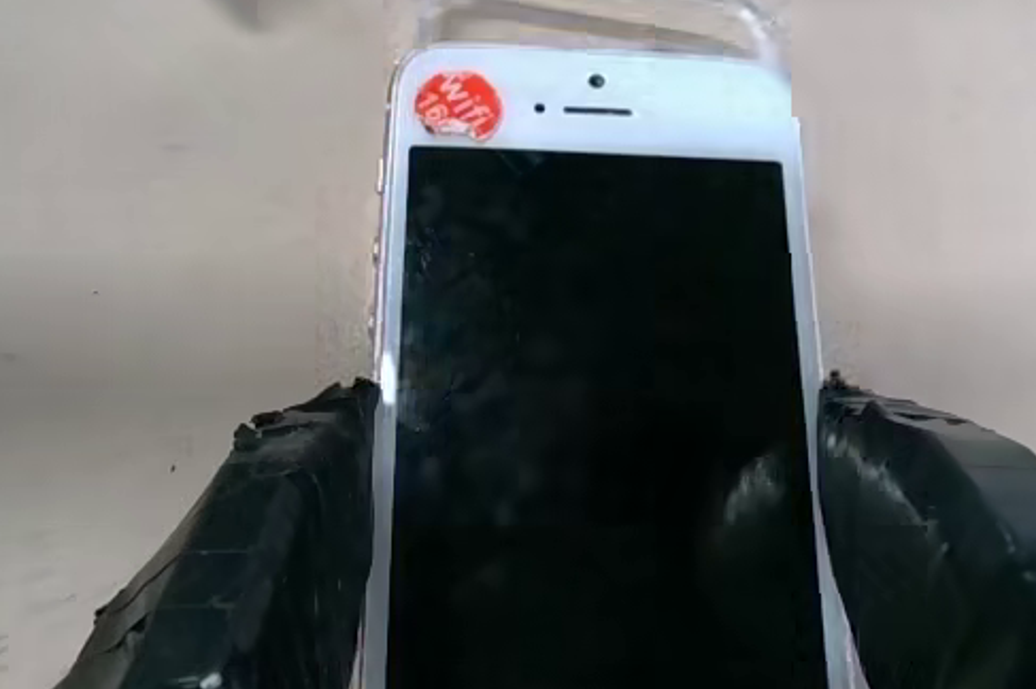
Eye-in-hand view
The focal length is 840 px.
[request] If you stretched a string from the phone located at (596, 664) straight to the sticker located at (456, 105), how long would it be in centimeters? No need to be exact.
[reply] 7
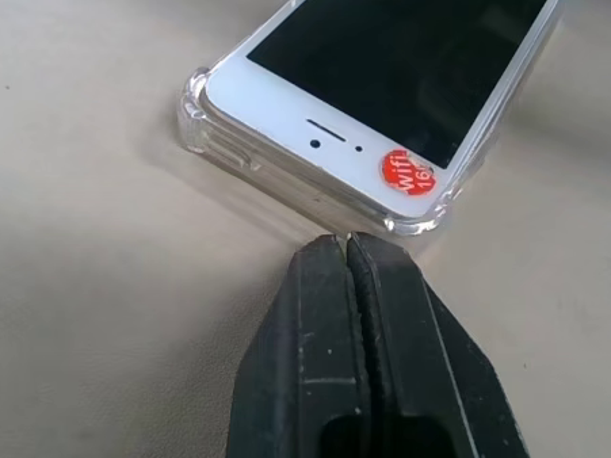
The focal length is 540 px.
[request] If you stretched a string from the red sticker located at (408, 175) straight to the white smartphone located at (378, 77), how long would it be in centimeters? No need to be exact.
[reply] 3
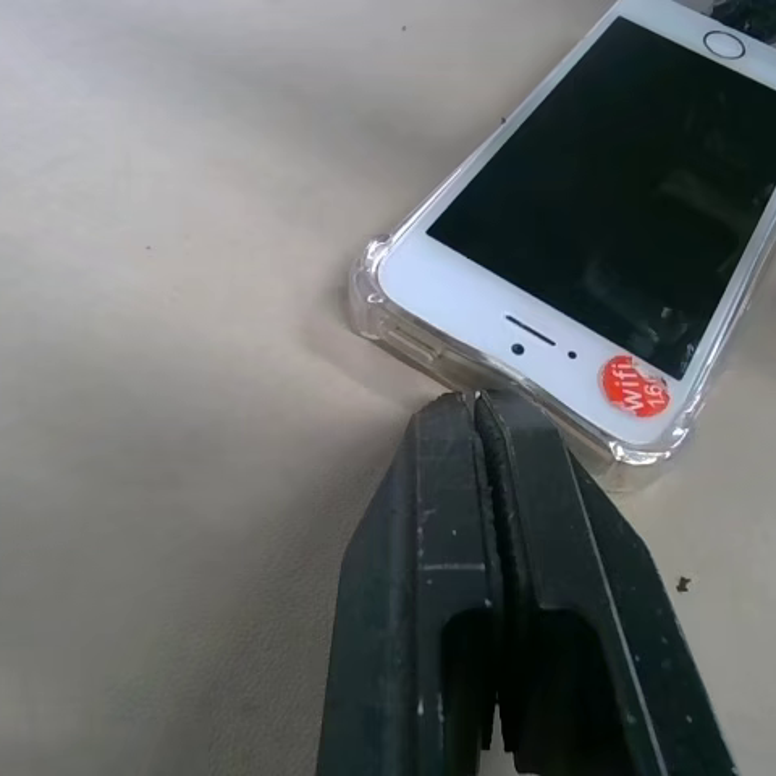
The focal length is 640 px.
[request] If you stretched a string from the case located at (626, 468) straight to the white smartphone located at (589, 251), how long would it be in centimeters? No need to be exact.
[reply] 4
